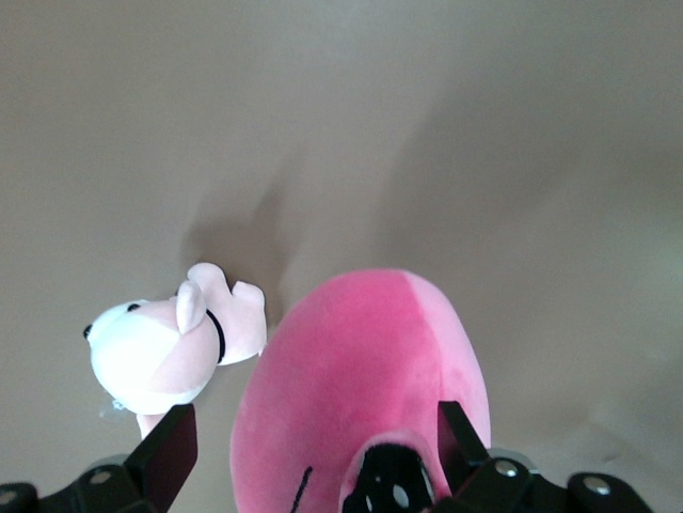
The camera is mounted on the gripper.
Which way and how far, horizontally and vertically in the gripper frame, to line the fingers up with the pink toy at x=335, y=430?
0.7 centimeters to the right / 2.4 centimeters down
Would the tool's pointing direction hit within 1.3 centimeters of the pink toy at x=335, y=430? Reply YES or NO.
NO
